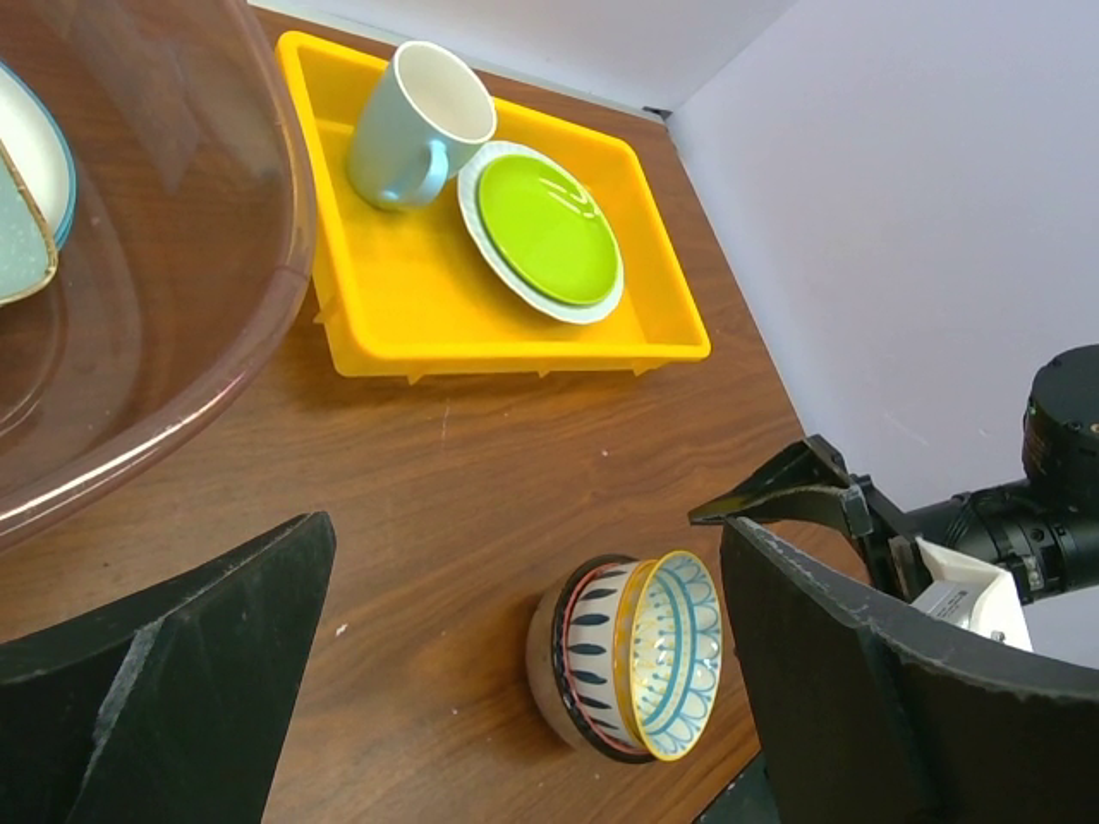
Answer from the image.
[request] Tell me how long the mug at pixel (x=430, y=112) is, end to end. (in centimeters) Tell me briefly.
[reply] Best guess, 12.0 centimeters.
